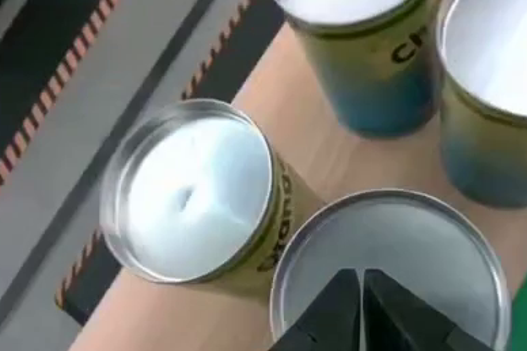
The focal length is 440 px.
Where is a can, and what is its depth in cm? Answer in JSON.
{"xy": [393, 231], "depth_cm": 12.5}
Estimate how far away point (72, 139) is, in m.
1.613
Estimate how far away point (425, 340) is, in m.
0.068
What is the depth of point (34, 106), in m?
1.711
